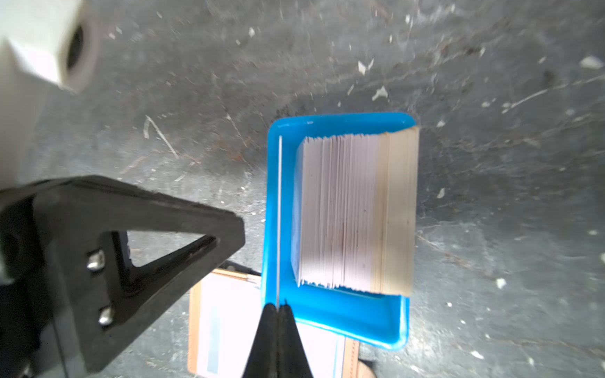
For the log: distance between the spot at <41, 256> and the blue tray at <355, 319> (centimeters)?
16.0
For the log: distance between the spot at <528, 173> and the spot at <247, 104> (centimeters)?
21.3
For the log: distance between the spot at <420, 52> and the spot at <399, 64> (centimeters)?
1.5
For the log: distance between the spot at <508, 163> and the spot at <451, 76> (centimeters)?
6.5
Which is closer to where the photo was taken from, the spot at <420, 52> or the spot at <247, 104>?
spot at <420, 52>
